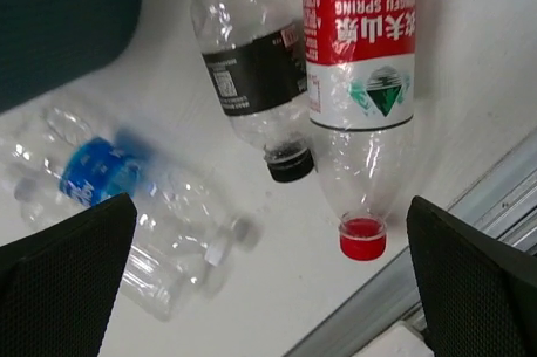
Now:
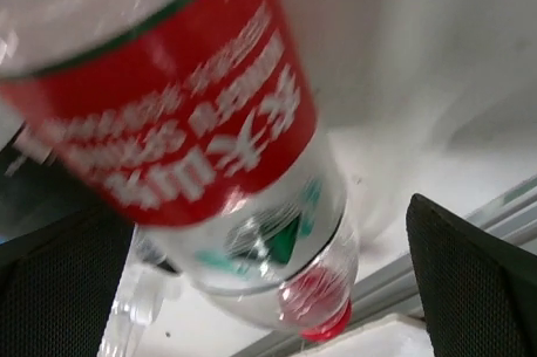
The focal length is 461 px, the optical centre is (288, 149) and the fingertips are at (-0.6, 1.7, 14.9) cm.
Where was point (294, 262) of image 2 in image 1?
[389, 118]
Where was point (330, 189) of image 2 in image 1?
[410, 92]
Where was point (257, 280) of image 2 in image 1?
[370, 118]
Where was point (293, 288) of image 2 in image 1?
[380, 141]
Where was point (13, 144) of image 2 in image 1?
[280, 32]
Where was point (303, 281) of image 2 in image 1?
[387, 137]
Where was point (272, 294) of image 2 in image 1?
[370, 135]
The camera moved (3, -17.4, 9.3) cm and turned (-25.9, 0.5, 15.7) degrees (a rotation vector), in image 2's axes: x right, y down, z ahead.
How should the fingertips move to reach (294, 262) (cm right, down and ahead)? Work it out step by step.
Match in image 1: (389, 118)
Lens distortion: small
Corrected for the turn = (389, 118) rotated by (25.9, -0.5, -15.7) degrees = (355, -144)
Parallax in y = -144 - 262 = -406 px
Pixels from centre = -144 - 149 = -293 px
Depth = (focal length * move down - pixels from centre * move ahead) / parallax = (461 * (-17.4) - (-293) * 9.3) / (-406) = (-8021.4 - (-2724.9)) / (-406) = -5296.5 / (-406) = 13.0 cm
Right of the camera = (x - centre x) * depth / focal length = (294 - 288) * 13.0 / 461 = 0.2 cm
Down from the camera = (y - centre y) * depth / focal length = (262 - 149) * 13.0 / 461 = 3.2 cm
From the fingertips = (right, down, depth) - fingertips = (0.2, 3.2, 13.0) - (-0.6, 1.7, 14.9) = (0.8, 1.5, -1.9) cm
Between the fingers? yes
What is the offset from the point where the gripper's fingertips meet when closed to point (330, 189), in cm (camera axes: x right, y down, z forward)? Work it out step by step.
Match in image 1: (410, 92)
Lens distortion: small
Corrected for the turn = (410, 92) rotated by (25.9, -0.5, -15.7) degrees = (373, -187)
Parallax in y = -187 - 189 = -376 px
Pixels from centre = -187 - 149 = -336 px
Depth = (focal length * move down - pixels from centre * move ahead) / parallax = (461 * (-17.4) - (-336) * 9.3) / (-376) = (-8021.4 - (-3124.8)) / (-376) = -4896.6 / (-376) = 13.0 cm
Right of the camera = (x - centre x) * depth / focal length = (330 - 288) * 13.0 / 461 = 1.2 cm
Down from the camera = (y - centre y) * depth / focal length = (189 - 149) * 13.0 / 461 = 1.1 cm
From the fingertips = (right, down, depth) - fingertips = (1.2, 1.1, 13.0) - (-0.6, 1.7, 14.9) = (1.8, -0.6, -1.9) cm
Between the fingers? no
